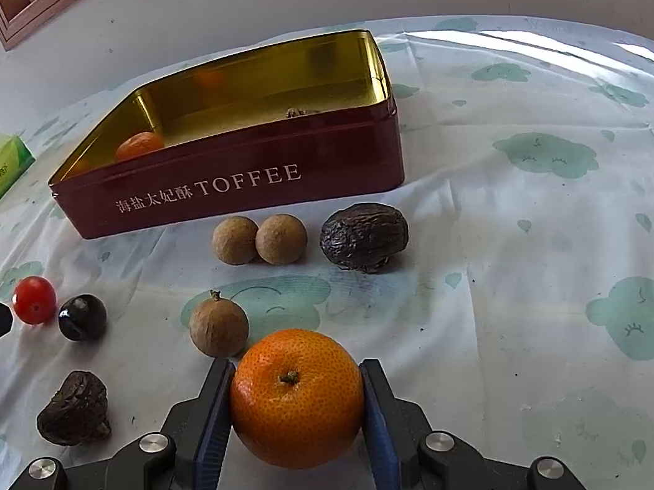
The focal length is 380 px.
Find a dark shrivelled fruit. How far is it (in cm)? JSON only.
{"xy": [361, 235], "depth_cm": 15.0}
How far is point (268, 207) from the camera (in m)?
0.219
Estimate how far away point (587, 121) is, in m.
0.205
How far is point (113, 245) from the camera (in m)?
0.238
